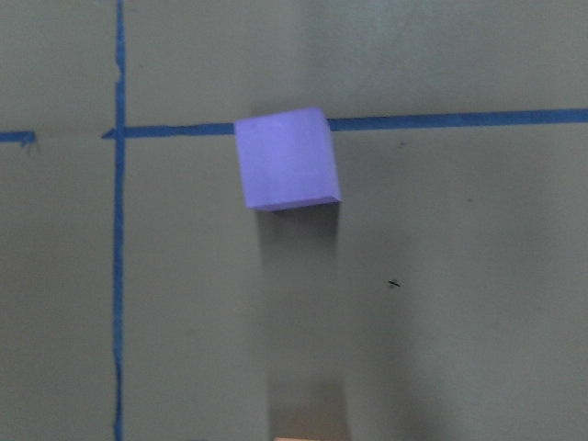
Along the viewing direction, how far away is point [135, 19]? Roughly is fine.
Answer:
38 cm or so.
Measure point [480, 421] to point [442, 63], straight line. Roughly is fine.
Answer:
About 27 cm, straight-line.
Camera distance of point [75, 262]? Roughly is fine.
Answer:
It's 38 cm away.
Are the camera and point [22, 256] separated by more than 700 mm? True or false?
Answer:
false
